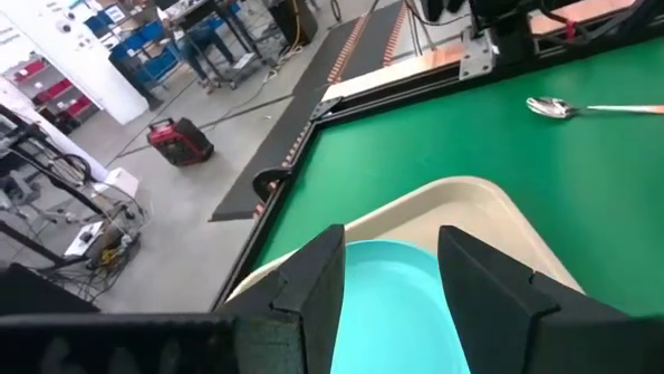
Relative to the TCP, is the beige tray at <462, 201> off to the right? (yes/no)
Yes.
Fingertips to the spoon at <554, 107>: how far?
From the fingertips, the distance to the spoon at <554, 107> comes to 0.401m.
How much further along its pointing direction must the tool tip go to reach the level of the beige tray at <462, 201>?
Only counting the approach direction, the beige tray at <462, 201> is forward of the fingertip plane by 0.273m.
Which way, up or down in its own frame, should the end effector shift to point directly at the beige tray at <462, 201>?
In the tool frame, pointing straight at the beige tray at <462, 201> requires the gripper to move down.
